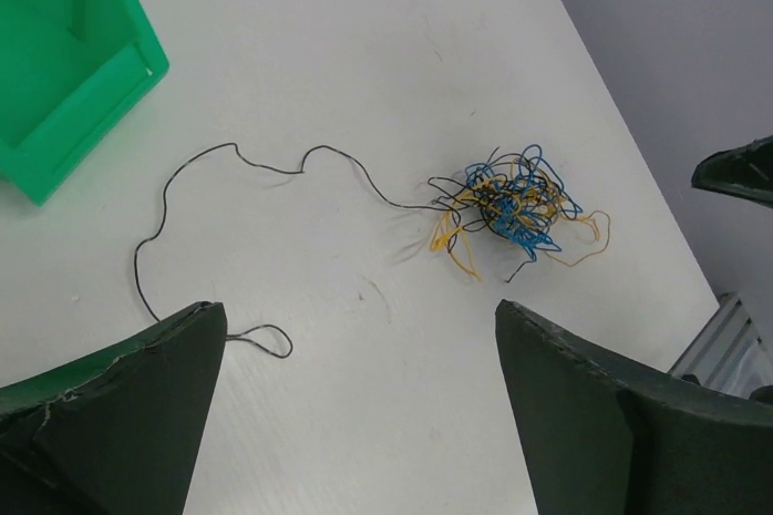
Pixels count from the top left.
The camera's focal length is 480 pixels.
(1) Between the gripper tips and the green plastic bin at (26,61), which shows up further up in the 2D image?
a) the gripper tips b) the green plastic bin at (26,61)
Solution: b
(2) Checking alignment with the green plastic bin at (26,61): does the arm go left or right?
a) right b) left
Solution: b
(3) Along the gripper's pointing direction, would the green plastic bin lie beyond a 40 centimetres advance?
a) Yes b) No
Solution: b
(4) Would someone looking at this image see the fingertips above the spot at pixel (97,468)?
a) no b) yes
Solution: b
